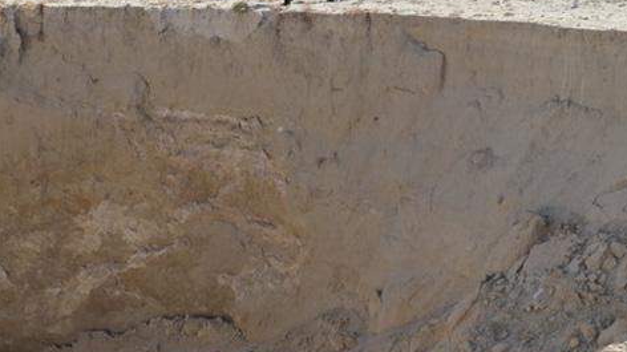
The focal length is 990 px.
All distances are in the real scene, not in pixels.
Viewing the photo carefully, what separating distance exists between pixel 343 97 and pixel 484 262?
134 inches

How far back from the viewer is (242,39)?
13.1 metres

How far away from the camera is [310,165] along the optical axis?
41.4ft

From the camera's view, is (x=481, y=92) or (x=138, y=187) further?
(x=138, y=187)

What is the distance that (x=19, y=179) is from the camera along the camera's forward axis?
45.5ft

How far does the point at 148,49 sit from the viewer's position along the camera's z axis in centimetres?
1342

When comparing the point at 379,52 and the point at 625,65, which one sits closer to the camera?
the point at 625,65

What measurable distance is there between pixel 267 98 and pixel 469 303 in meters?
4.60

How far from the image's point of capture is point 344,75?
12.5 metres

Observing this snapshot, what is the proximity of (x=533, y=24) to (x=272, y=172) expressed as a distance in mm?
3848

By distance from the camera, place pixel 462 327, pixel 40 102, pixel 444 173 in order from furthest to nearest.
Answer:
pixel 40 102 > pixel 444 173 > pixel 462 327

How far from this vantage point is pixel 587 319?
26.8ft

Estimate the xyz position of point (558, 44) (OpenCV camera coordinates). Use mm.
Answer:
(2680, -1440, 10925)

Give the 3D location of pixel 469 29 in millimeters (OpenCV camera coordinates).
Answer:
(1837, -1721, 11720)

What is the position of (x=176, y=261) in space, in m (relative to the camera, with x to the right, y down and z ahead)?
(-1.95, 1.20, 14.00)

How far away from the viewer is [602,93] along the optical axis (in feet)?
34.4

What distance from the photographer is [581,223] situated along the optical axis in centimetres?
944

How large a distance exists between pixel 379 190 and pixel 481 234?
1.91 metres

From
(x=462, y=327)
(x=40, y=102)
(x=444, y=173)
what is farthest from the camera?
(x=40, y=102)

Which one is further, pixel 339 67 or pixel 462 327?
pixel 339 67

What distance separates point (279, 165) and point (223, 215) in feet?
4.22

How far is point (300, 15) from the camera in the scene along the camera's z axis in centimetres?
1284

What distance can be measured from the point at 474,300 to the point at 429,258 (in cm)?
152
